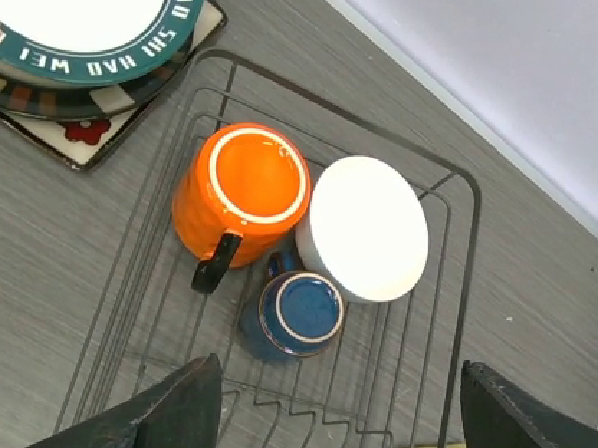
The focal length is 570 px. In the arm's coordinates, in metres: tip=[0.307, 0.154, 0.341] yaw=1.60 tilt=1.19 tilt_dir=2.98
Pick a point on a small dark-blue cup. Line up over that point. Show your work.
Small dark-blue cup: at (292, 320)
Going straight down, the gripper lands at: (169, 431)
Gap right in the picture ≈ 0.061 m
Gap up in the picture ≈ 0.070 m
Picture right, in the arm's axes = (cos(yaw), sin(yaw)) = (cos(1.60), sin(1.60)) = (-0.029, 1.000)
Picture up, in the arm's axes = (-sin(yaw), cos(yaw)) = (-1.000, -0.029)
Move = gap right * picture right + gap up * picture up = 0.061 * (-0.029, 1.000) + 0.070 * (-1.000, -0.029) = (-0.072, 0.059) m
New position = tip + move = (0.307, 0.154) + (-0.072, 0.059) = (0.235, 0.213) m
Length of the move = sqrt((-0.072)^2 + 0.059^2) = 0.093 m
Already lined up (within 0.02 m)? 0.093 >= 0.02, so no
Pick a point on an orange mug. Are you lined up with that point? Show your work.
Orange mug: at (243, 191)
Going straight down, the gripper lands at: (169, 431)
Gap right in the picture ≈ 0.021 m
Gap up in the picture ≈ 0.154 m
Picture right, in the arm's axes = (cos(yaw), sin(yaw)) = (cos(1.60), sin(1.60)) = (-0.029, 1.000)
Picture up, in the arm's axes = (-sin(yaw), cos(yaw)) = (-1.000, -0.029)
Move = gap right * picture right + gap up * picture up = 0.021 * (-0.029, 1.000) + 0.154 * (-1.000, -0.029) = (-0.155, 0.017) m
New position = tip + move = (0.307, 0.154) + (-0.155, 0.017) = (0.152, 0.171) m
Length of the move = sqrt((-0.155)^2 + 0.017^2) = 0.156 m
Lined up (within 0.02 m)? 0.156 >= 0.02, so no
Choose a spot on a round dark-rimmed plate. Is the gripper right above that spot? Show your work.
Round dark-rimmed plate: at (68, 22)
Going straight down, the gripper lands at: (169, 431)
Gap right in the picture ≈ -0.106 m
Gap up in the picture ≈ 0.284 m
Picture right, in the arm's axes = (cos(yaw), sin(yaw)) = (cos(1.60), sin(1.60)) = (-0.029, 1.000)
Picture up, in the arm's axes = (-sin(yaw), cos(yaw)) = (-1.000, -0.029)
Move = gap right * picture right + gap up * picture up = -0.106 * (-0.029, 1.000) + 0.284 * (-1.000, -0.029) = (-0.281, -0.114) m
New position = tip + move = (0.307, 0.154) + (-0.281, -0.114) = (0.026, 0.040) m
Length of the move = sqrt((-0.281)^2 + (-0.114)^2) = 0.303 m
Lined up (within 0.02 m)? 0.303 >= 0.02, so no
